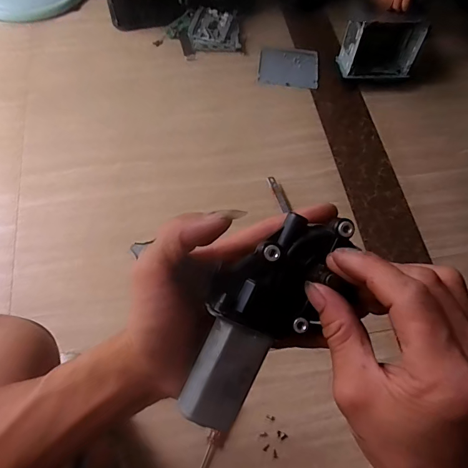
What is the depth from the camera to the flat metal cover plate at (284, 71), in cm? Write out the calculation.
Opposite edges: (258, 66), (318, 71)
Real size across the view ≈ 18.0 cm
Size in pixels = √((318 − 258)² + (71 − 66)²) = 60 px
Focal length ≈ 370 px
Depth = focal length × real size ÷ size in pixels = 370 × 18.0 ÷ 60 = 111.0 cm
